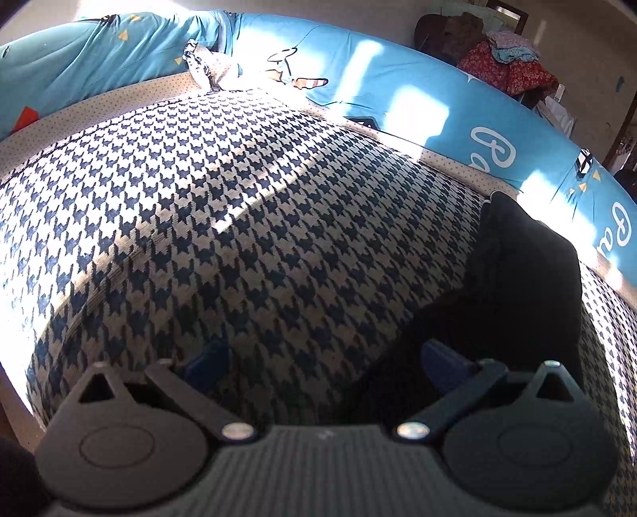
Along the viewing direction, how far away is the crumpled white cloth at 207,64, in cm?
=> 39 centimeters
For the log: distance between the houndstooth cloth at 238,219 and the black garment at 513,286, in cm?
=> 25 centimeters
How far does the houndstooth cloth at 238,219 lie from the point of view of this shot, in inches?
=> 9 inches
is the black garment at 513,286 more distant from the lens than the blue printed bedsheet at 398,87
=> nope
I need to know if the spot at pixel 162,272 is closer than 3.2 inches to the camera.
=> nope
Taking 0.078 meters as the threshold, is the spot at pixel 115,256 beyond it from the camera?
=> yep
